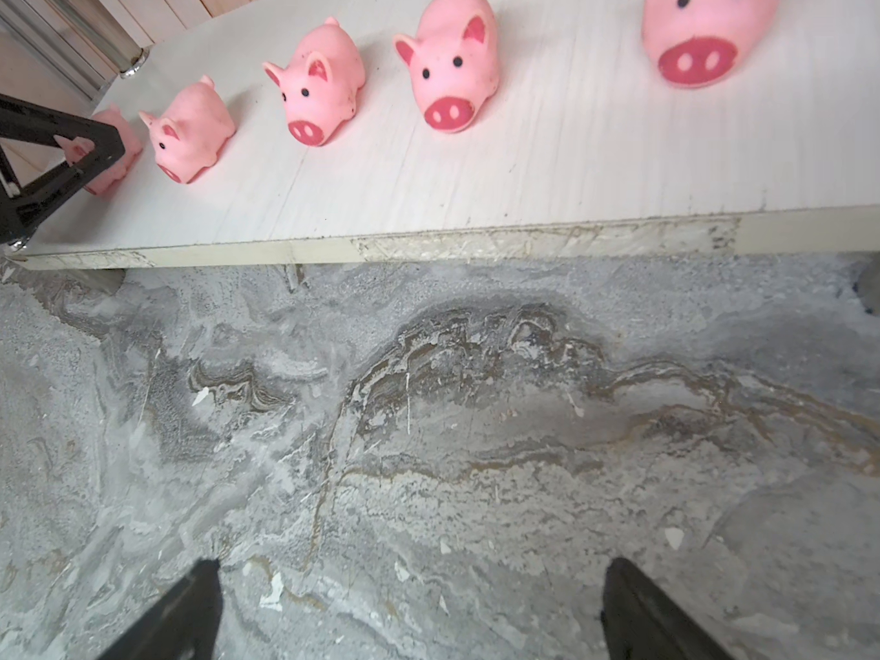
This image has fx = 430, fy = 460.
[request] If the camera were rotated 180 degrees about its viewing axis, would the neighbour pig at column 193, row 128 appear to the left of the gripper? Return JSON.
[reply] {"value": "no"}
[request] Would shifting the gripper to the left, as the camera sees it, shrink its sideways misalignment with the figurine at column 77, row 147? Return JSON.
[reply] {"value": "yes"}
